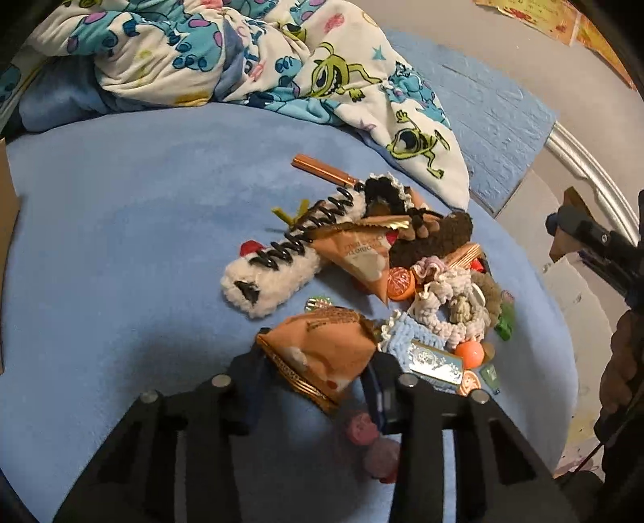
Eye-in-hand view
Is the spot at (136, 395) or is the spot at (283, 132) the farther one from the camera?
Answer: The spot at (283, 132)
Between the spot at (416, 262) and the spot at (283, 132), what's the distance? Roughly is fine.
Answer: 29 centimetres
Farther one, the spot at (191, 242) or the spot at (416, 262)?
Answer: The spot at (416, 262)
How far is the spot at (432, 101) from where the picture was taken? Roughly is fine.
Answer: 51 centimetres
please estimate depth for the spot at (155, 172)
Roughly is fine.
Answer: 19 centimetres
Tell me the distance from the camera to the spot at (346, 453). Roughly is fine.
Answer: 10 centimetres
